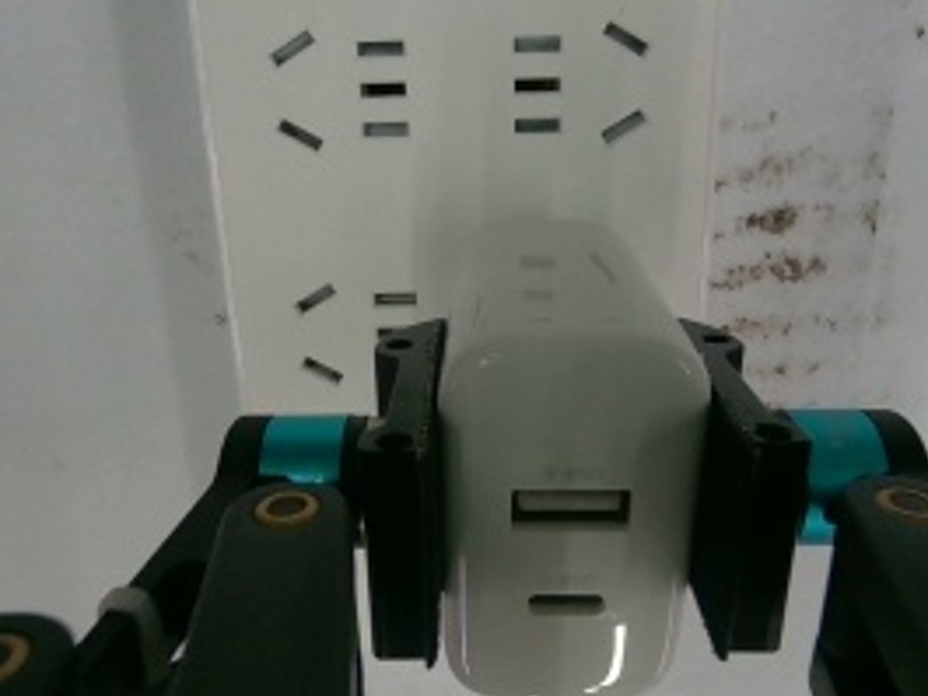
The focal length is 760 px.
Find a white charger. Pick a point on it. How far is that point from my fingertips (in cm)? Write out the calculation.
Where the fingertips would meet: at (531, 382), depth ≈ 11.2 cm
White charger: at (572, 368), depth ≈ 8.0 cm
Ahead = object depth - fingertip depth = 8.0 - 11.2 = -3.2 cm
Right of the fingertips ≈ 0.2 cm
Down from the fingertips ≈ -0.3 cm
Total distance = √(ahead² + right² + down²) = √((-3.2)² + 0.2² + (-0.3)²) = 3.2 cm
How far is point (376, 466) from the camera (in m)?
0.077
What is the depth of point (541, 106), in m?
0.125
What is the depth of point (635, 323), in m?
0.081
